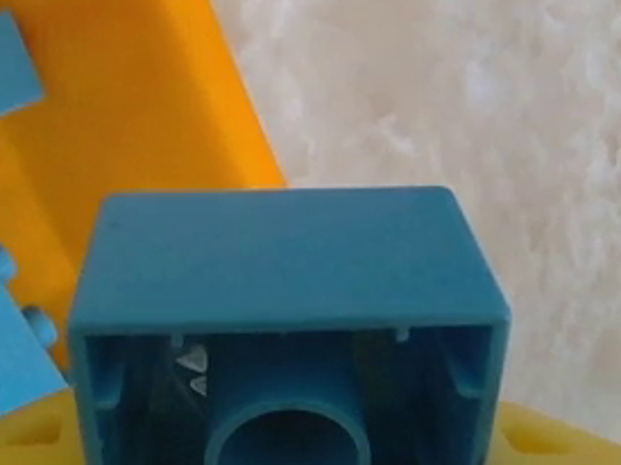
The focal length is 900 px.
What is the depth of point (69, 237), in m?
0.204
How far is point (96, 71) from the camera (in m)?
0.166
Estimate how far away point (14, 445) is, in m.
0.079
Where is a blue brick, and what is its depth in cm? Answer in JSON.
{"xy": [286, 350], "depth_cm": 7.1}
